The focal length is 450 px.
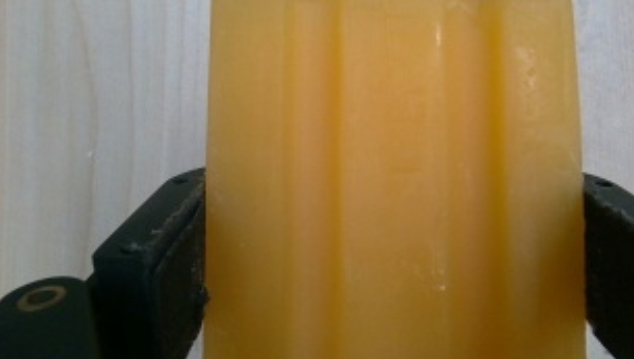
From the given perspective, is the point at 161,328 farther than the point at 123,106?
No

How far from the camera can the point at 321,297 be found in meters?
0.074

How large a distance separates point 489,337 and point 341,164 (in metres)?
0.037

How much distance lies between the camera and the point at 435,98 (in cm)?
7.2

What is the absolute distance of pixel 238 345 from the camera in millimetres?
77

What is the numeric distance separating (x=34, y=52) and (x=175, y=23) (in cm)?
5.5

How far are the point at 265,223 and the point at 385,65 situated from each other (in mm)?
33

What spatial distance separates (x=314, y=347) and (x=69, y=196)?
13.8 centimetres

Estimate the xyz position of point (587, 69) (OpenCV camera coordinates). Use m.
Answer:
(0.104, -0.043, 0.166)

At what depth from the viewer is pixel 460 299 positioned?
0.241ft

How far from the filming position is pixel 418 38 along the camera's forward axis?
0.236 ft

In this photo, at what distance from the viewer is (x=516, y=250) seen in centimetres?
7.2

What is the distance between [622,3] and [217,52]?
170 millimetres

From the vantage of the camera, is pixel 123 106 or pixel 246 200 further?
pixel 123 106

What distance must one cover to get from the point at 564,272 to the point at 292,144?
0.164 feet

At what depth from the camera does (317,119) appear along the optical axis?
75 mm

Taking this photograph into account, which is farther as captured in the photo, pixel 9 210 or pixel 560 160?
pixel 9 210

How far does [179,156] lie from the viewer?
174 mm

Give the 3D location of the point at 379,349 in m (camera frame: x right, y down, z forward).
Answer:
(0.010, 0.027, 0.073)

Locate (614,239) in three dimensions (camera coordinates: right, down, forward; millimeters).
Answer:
(50, 10, 72)

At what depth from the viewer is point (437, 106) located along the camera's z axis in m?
0.072
